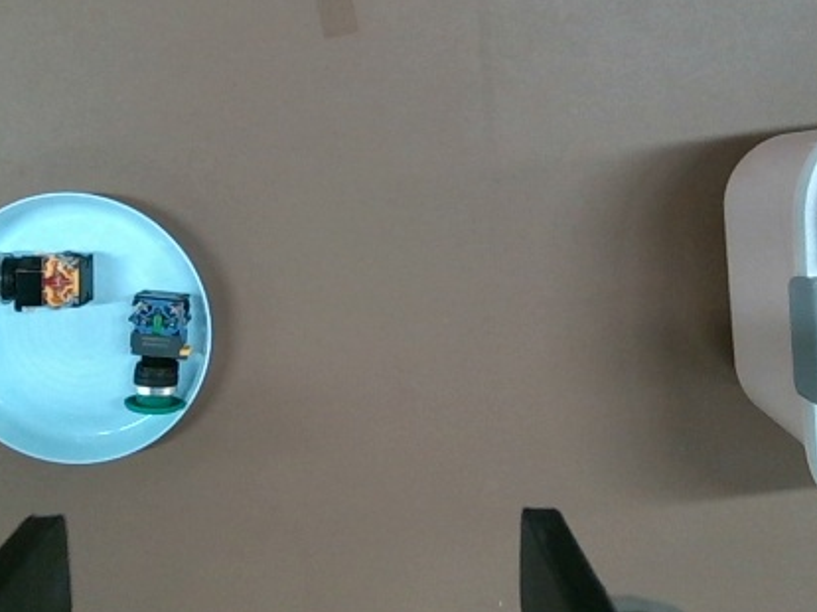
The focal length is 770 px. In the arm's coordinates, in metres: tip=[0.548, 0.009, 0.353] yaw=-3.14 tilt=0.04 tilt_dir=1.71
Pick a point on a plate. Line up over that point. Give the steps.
Plate: pixel (40, 378)
Spot straight below the gripper: (330, 262)
Error right in the image ≈ -0.203 m
Error up in the image ≈ -0.078 m
Image right, in the arm's axes = (cos(yaw), sin(yaw)) = (cos(-3.14), sin(-3.14)) = (-1.000, -0.002)
Image up, in the arm's axes = (-sin(yaw), cos(yaw)) = (0.002, -1.000)
Move = error right × image right + error up × image up = -0.203 × (-1.000, -0.002) + (-0.078) × (0.002, -1.000) = (0.203, 0.078) m
Goal = tip + move = (0.548, 0.009) + (0.203, 0.078) = (0.751, 0.087) m
Length of the move = √(0.203² + 0.078²) = 0.217 m
Lined up before the move (within 0.02 m)? 0.217 ≥ 0.02, so no
